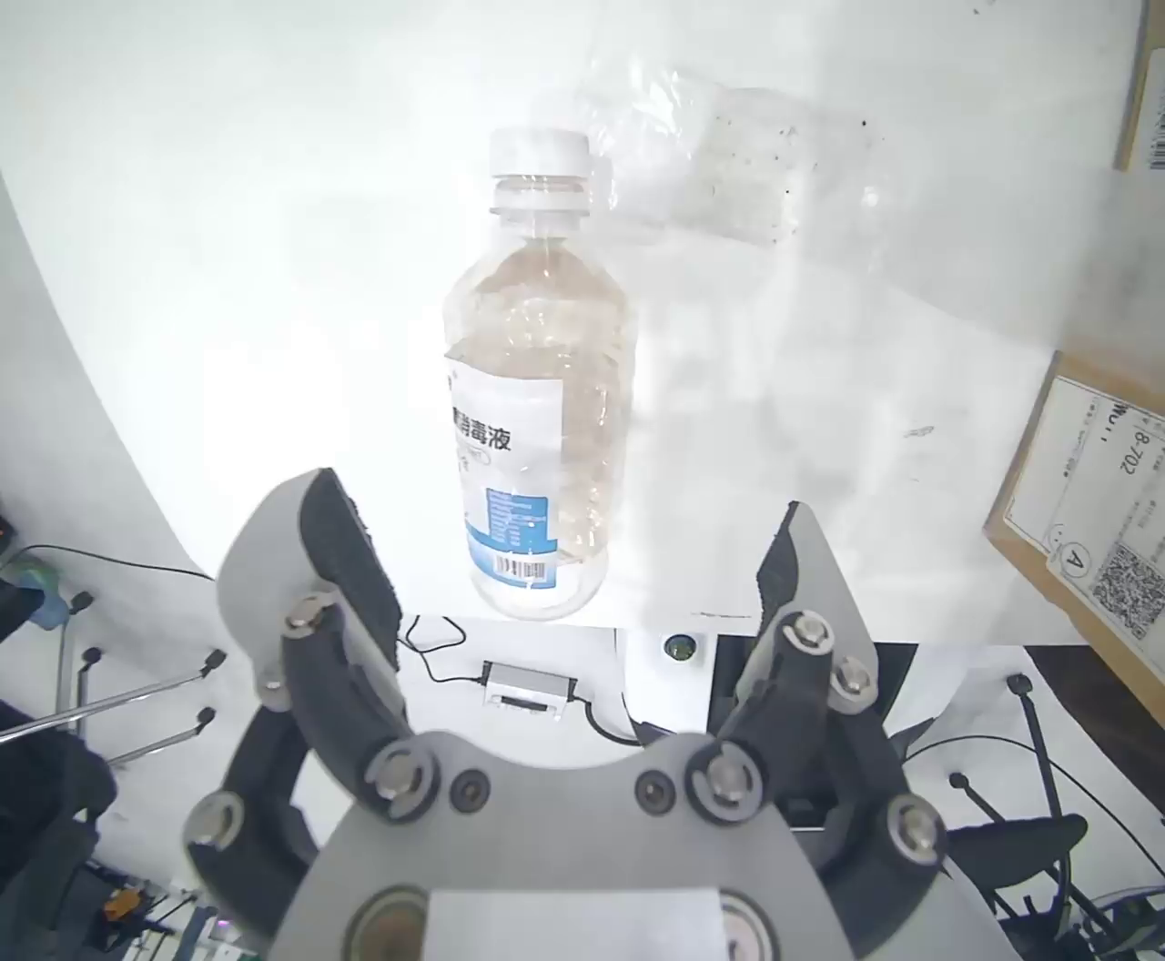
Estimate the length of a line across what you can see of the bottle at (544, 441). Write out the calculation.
Real size ~ 17.7 cm
Edge pixels: (528, 129), (553, 617)
Size in pixels = sqrt((553 - 528)**2 + (617 - 129)**2) = 489 px
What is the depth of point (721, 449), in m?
0.212
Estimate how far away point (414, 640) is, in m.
1.259
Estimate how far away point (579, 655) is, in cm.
123.5
